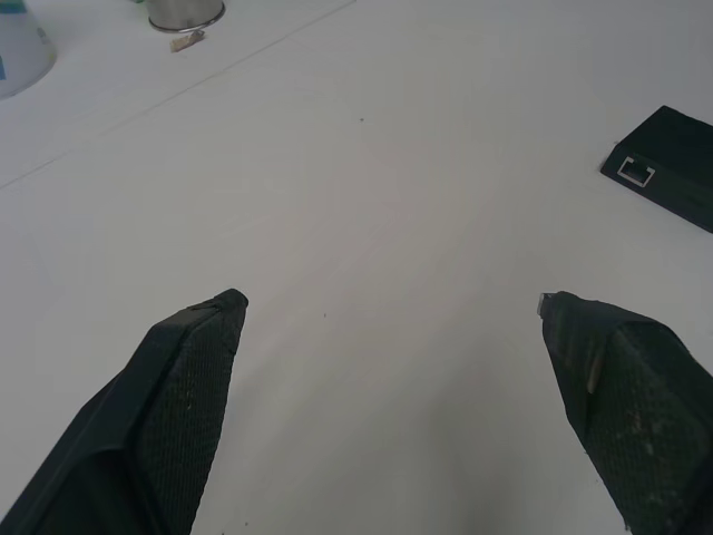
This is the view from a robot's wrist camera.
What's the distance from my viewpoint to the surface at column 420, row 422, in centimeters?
14.5 cm.
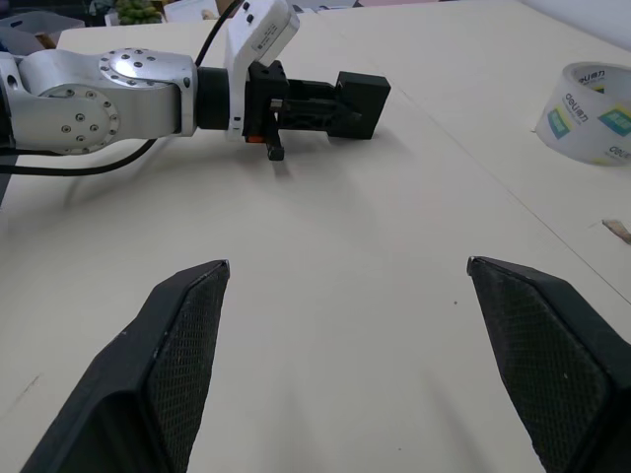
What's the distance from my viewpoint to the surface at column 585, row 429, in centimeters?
6.1 cm.
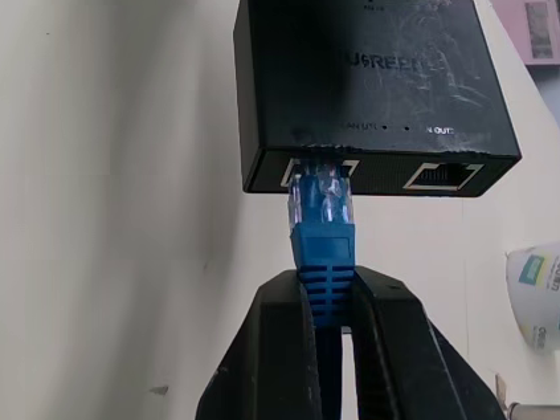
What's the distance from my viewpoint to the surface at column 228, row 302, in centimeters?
19.2 cm.
